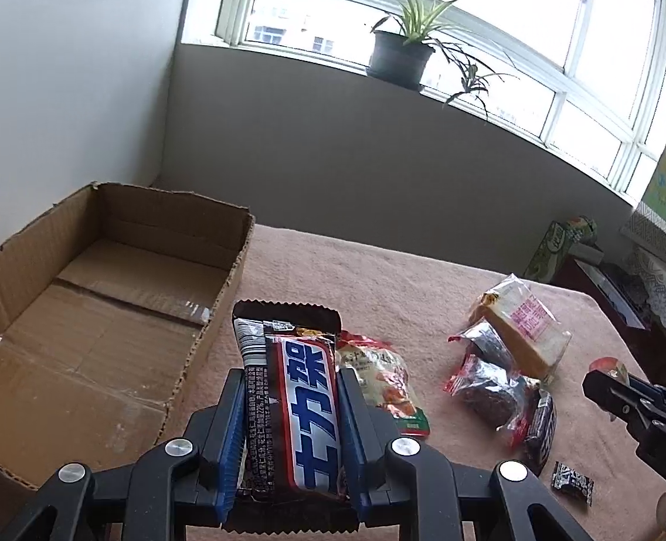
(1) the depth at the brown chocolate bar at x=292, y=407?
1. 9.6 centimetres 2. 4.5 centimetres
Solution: 1
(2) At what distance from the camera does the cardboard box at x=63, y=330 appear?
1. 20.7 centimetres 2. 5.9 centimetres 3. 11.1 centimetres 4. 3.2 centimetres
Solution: 1
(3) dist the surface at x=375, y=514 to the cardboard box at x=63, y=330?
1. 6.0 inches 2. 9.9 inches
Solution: 2
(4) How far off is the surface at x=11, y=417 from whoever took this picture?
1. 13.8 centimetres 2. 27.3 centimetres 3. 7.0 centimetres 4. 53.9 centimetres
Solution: 1
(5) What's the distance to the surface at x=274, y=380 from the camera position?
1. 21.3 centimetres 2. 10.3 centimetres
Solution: 2
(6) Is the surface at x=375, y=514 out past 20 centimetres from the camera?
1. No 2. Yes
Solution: 1
